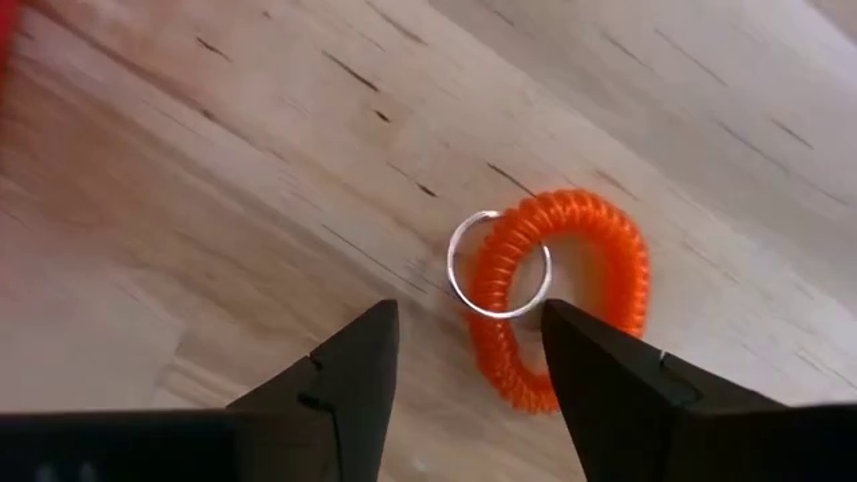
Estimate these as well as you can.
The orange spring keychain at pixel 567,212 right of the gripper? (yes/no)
Yes.
